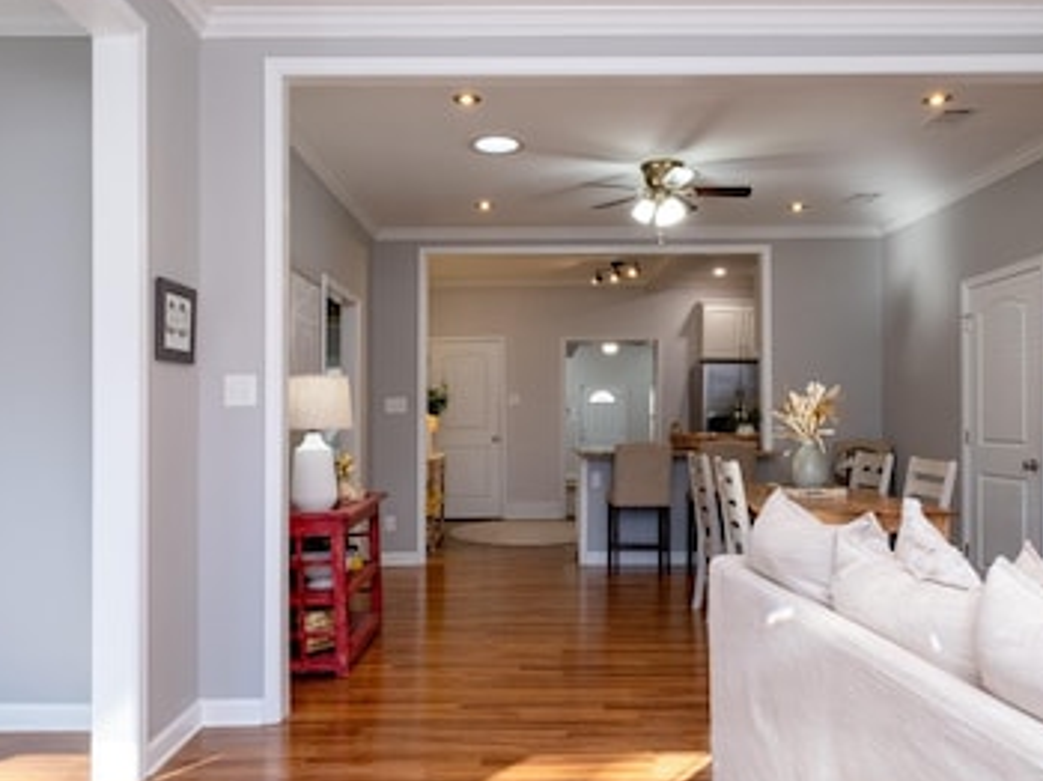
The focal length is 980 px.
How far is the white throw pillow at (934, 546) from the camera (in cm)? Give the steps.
Edge pixels: (902, 500), (976, 589)
Real size ≈ 21.4 cm
Size in the image = √((976 − 902)² + (589 − 500)²) = 116 px
Depth = focal length × real size ÷ size in the image = 980 × 21.4 ÷ 116 = 180.8 cm
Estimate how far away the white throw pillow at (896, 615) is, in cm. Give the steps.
Edge pixels: (833, 578), (973, 638)
Real size ≈ 24.2 cm
Size in the image = √((973 − 833)² + (638 − 578)²) = 152 px
Depth = focal length × real size ÷ size in the image = 980 × 24.2 ÷ 152 = 156.0 cm
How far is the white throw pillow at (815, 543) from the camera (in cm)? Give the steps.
Edge pixels: (765, 501), (886, 548)
Real size ≈ 26.9 cm
Size in the image = √((886 − 765)² + (548 − 501)²) = 130 px
Depth = focal length × real size ÷ size in the image = 980 × 26.9 ÷ 130 = 202.8 cm
